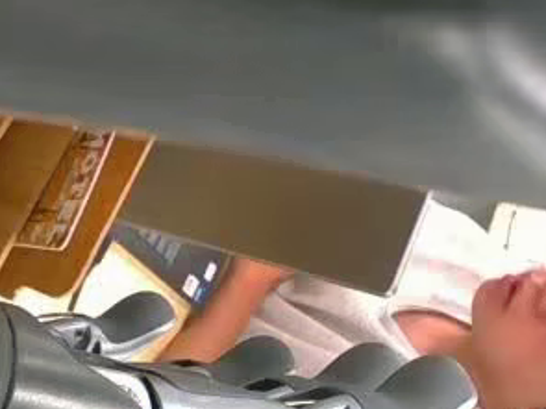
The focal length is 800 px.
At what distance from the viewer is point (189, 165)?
51.8cm

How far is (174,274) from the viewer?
2.368ft

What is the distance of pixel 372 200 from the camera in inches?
17.01

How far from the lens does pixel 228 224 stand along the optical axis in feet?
1.569

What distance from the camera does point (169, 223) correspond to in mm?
503

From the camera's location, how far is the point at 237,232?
1.548 feet

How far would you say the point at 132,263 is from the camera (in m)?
0.663
